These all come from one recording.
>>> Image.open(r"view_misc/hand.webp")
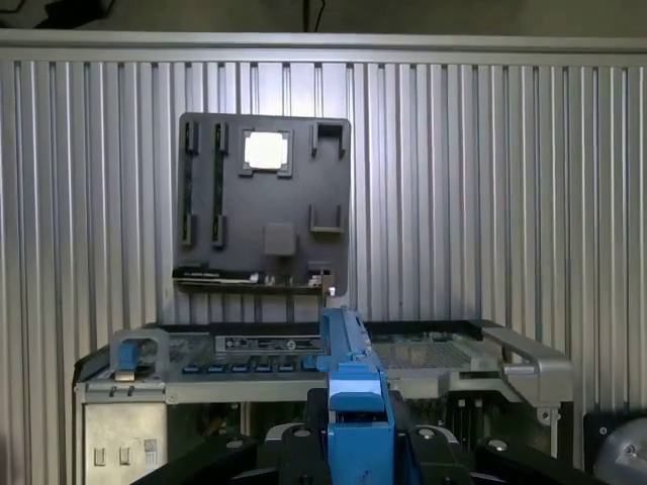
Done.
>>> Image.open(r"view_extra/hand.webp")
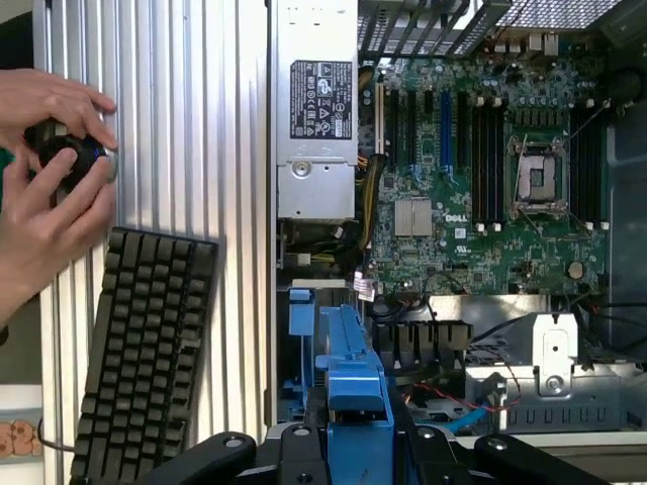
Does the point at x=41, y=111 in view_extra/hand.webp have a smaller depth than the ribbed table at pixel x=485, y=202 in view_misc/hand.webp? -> Yes
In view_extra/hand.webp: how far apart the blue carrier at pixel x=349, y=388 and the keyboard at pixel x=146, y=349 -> 40.6 cm
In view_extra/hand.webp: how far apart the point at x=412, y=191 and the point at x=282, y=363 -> 25.1 cm
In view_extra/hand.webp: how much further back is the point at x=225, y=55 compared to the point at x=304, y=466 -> 40.0 cm
